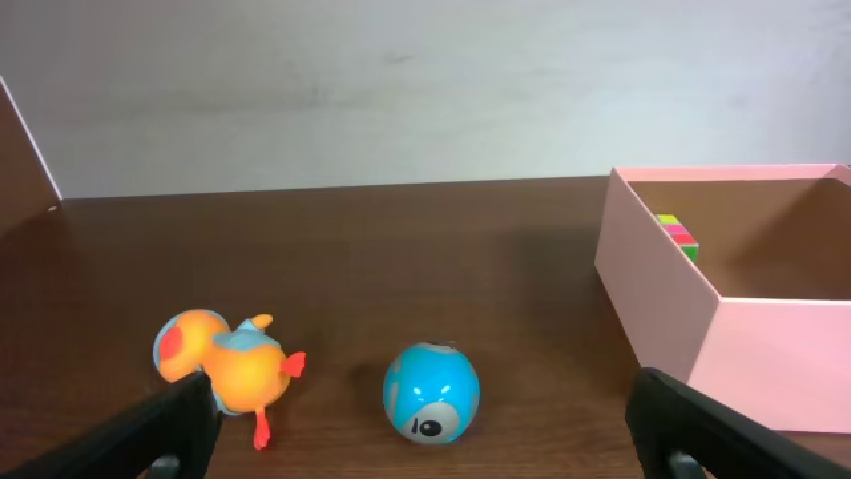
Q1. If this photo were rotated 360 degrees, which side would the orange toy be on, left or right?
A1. Left.

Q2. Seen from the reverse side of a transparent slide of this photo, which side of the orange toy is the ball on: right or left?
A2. Left.

